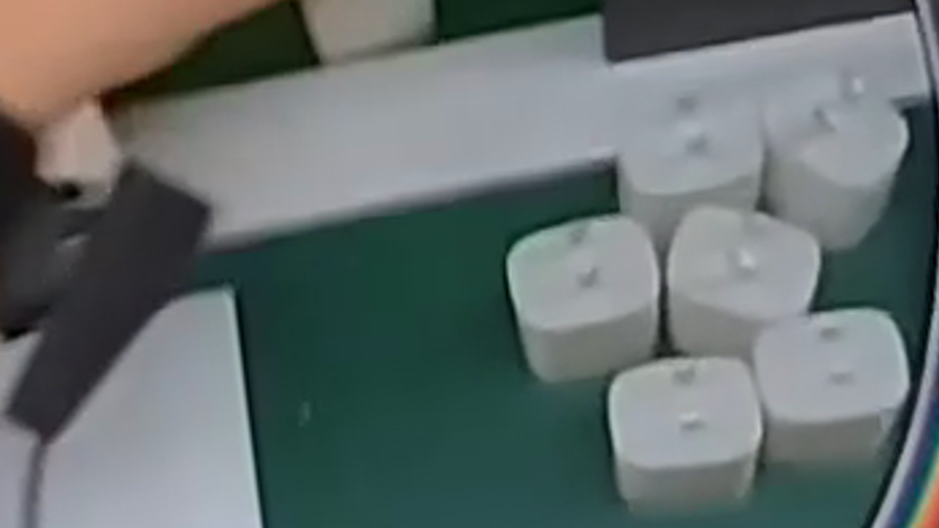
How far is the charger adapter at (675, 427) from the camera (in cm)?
50.9
